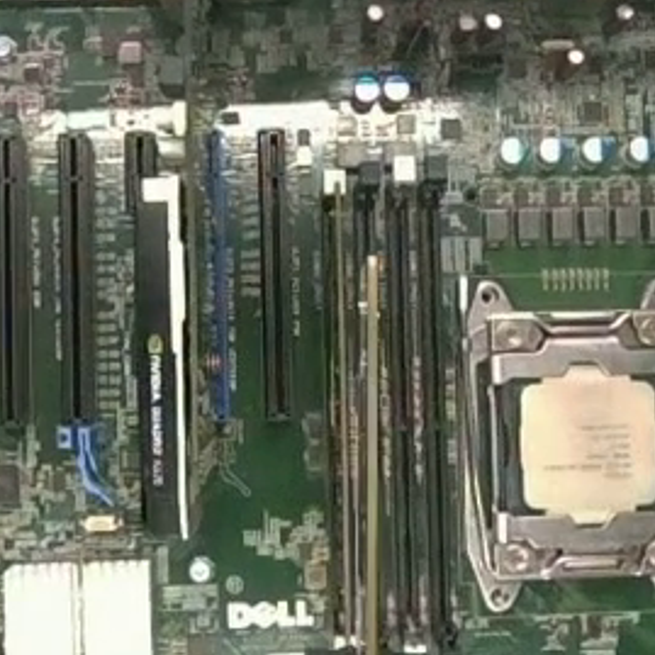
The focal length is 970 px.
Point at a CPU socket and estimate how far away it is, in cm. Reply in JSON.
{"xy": [583, 449], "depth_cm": 29.8}
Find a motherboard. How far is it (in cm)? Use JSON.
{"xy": [264, 405], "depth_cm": 29.9}
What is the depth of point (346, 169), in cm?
30.4
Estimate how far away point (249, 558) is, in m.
0.300
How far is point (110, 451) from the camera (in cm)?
29.8
